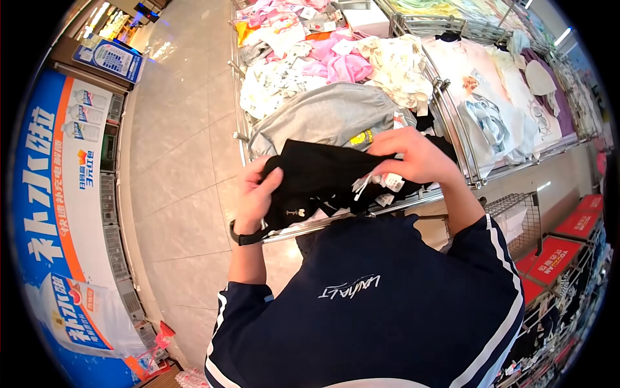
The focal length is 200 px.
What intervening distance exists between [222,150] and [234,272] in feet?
5.183

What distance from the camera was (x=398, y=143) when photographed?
248 millimetres

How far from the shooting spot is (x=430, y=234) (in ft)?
4.931

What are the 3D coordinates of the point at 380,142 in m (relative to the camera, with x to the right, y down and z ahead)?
(0.089, -0.077, 0.263)

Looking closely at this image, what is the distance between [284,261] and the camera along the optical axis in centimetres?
153.6

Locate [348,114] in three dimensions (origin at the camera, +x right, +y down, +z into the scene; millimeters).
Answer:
(96, -253, 563)

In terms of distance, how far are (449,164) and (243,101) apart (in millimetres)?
729

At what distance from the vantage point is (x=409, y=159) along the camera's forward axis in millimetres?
248

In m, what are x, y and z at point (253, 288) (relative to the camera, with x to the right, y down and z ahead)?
(-0.133, 0.188, 0.367)

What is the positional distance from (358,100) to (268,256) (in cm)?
145.0

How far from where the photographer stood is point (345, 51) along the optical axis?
2.001 feet

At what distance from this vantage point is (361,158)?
0.268 metres

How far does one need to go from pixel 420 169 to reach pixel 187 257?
7.328 ft

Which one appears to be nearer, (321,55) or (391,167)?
(391,167)

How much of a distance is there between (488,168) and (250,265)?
85.3 centimetres

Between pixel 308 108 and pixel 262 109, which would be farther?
pixel 262 109

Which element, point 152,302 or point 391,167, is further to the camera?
point 152,302

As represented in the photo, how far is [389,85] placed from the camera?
0.545 metres

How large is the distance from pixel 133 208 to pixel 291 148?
3576 mm

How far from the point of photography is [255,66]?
673 mm

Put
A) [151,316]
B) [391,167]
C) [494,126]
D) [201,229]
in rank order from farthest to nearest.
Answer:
[151,316] → [201,229] → [494,126] → [391,167]

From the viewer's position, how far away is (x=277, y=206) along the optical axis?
0.710m

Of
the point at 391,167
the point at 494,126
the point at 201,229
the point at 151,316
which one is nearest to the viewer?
the point at 391,167
